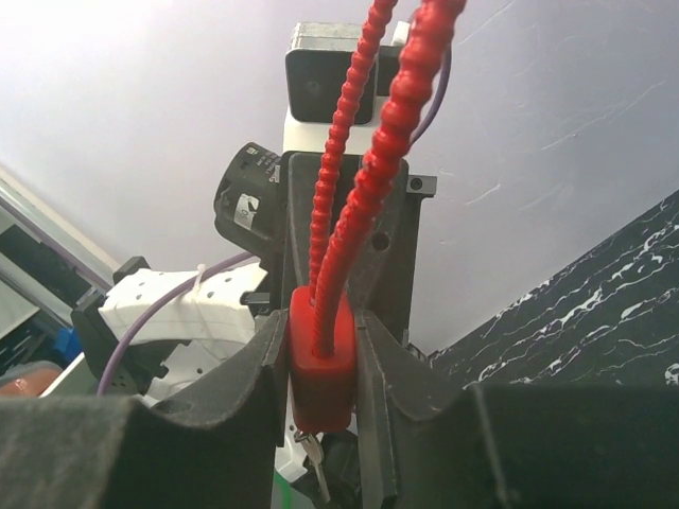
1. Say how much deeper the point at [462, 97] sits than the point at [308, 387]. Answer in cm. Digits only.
51.5
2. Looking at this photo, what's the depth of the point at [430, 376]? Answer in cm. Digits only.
8.8
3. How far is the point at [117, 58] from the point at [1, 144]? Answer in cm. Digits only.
27.2
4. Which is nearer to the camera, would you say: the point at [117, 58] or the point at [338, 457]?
point at [338, 457]
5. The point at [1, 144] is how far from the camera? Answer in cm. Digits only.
74.7
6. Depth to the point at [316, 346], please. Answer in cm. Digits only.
12.0
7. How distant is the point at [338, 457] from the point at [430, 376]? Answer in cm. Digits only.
46.8
